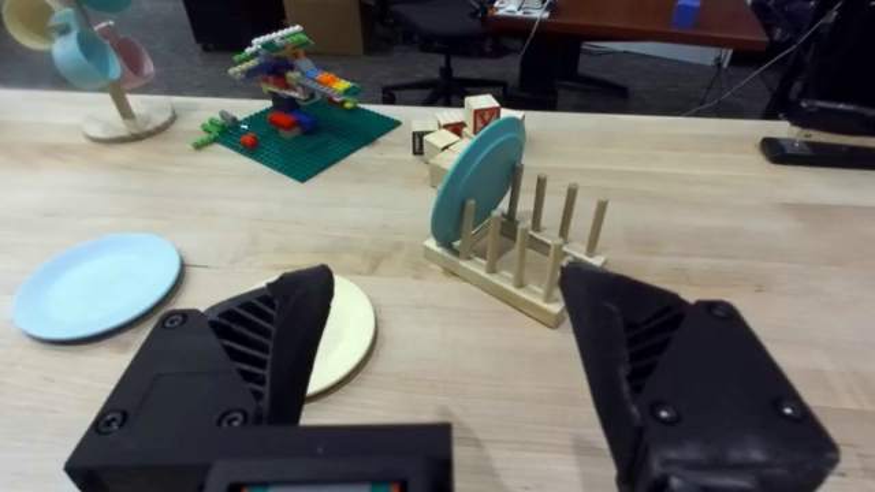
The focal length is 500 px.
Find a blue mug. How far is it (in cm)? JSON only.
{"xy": [84, 55], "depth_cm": 50.1}
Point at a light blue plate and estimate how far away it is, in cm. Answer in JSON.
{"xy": [96, 287], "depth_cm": 39.6}
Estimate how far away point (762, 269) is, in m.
0.414
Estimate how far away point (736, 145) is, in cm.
57.3
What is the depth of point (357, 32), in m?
3.056
